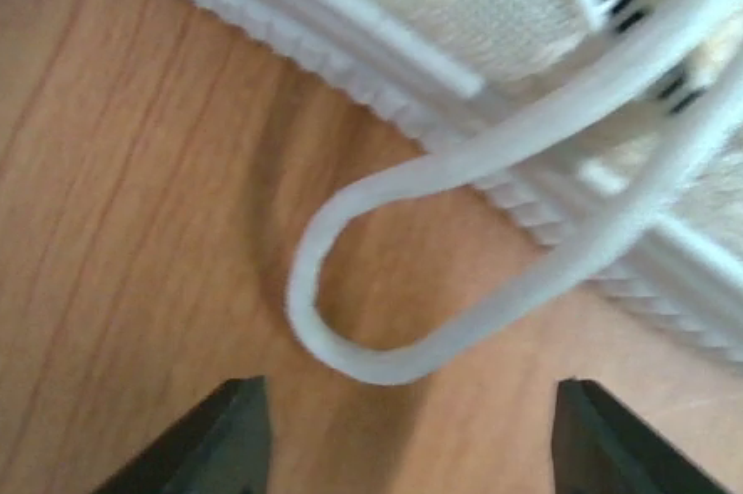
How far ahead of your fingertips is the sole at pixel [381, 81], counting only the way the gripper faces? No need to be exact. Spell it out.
twenty-seven millimetres
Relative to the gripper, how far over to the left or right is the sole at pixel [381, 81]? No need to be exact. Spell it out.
left by five millimetres
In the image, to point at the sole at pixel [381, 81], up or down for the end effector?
up
